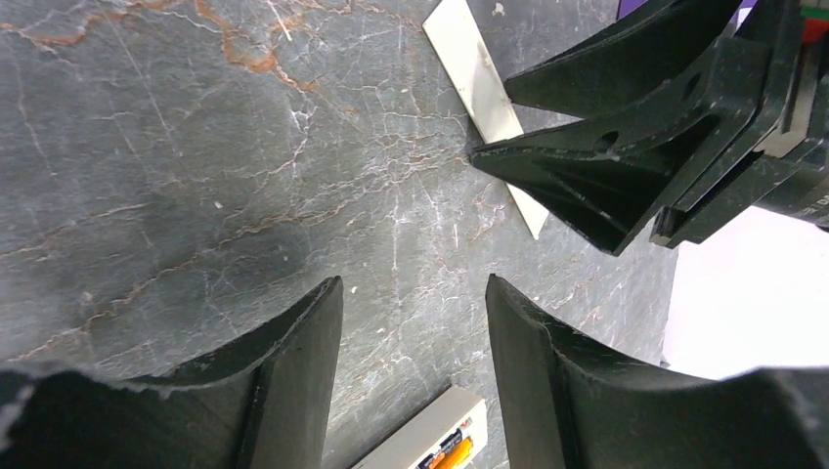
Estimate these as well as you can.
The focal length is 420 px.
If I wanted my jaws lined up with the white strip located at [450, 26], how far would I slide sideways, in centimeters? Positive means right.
1.6

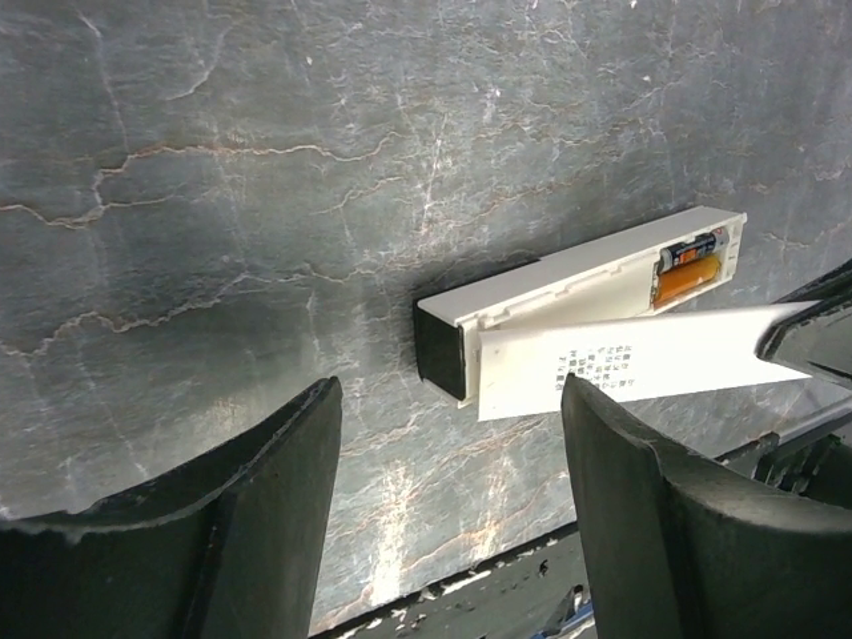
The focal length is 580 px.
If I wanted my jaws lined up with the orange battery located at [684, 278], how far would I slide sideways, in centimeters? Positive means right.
9.0

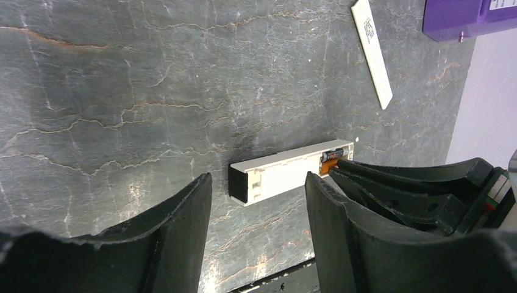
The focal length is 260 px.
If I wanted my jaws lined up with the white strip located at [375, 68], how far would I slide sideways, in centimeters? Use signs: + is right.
14.4

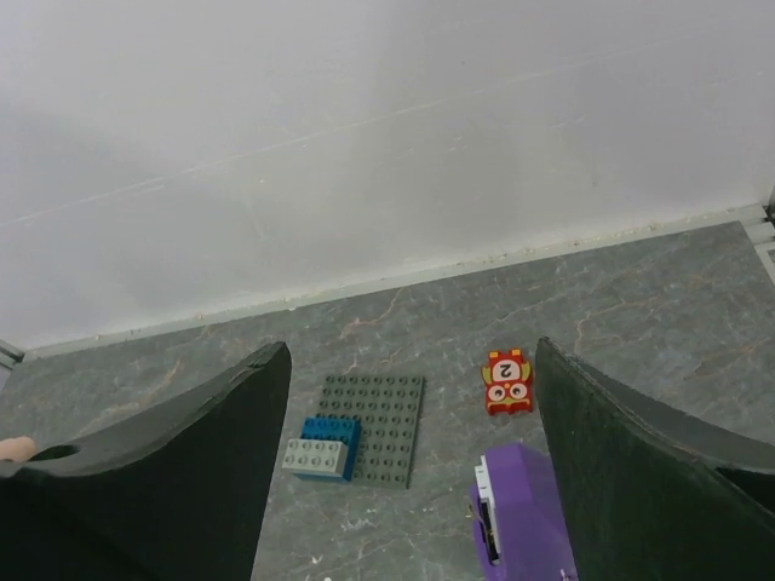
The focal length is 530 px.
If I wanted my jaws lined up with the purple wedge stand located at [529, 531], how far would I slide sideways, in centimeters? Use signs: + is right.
8.0

